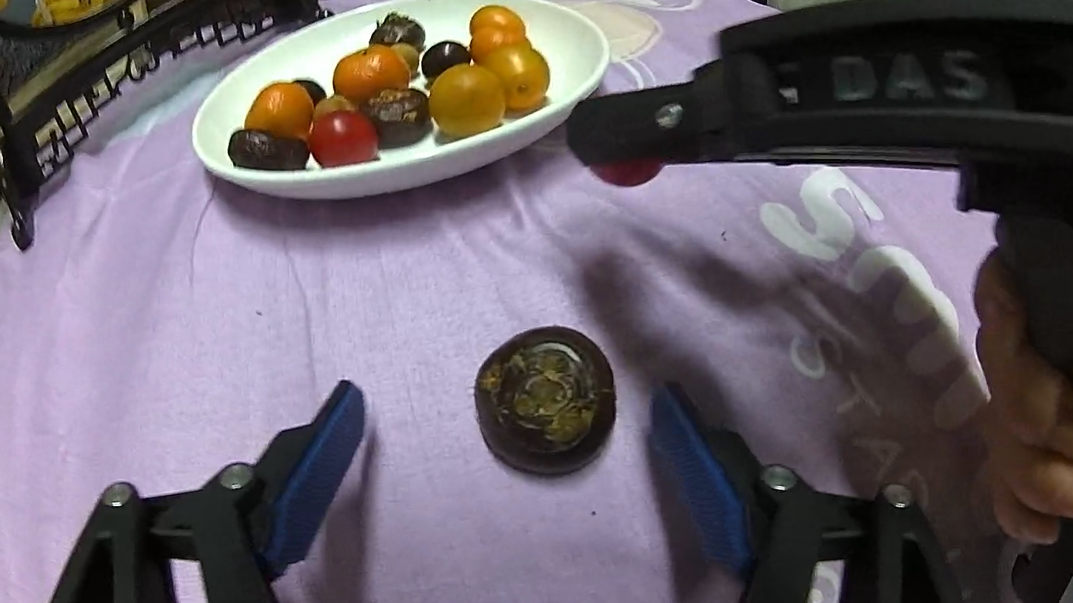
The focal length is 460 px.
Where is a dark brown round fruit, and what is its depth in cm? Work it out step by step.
Location: (545, 401)
Edges: (477, 416), (613, 388)
Span in the image = sqrt((613 - 477)^2 + (416 - 388)^2) = 139 px
Actual span: about 3.8 cm
Distance from the camera = focal length * actual span / span in the image = 460 * 3.8 / 139 = 12.6 cm
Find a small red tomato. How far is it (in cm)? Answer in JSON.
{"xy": [343, 137], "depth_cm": 19.1}
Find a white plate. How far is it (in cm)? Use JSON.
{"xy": [574, 46], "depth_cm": 26.4}
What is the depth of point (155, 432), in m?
0.126
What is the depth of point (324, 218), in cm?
19.9
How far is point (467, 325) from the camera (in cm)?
15.6
